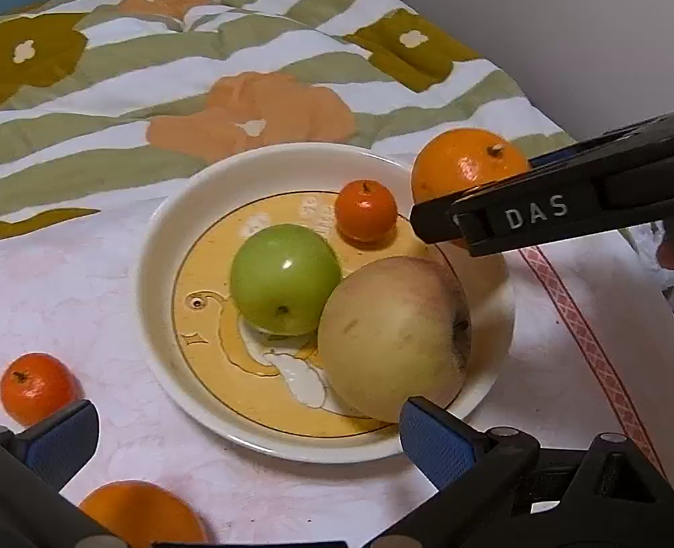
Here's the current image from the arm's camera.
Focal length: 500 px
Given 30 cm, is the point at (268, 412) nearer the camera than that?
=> yes
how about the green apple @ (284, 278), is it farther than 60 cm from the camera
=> no
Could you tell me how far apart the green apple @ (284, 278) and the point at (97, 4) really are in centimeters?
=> The distance is about 101.6 cm.
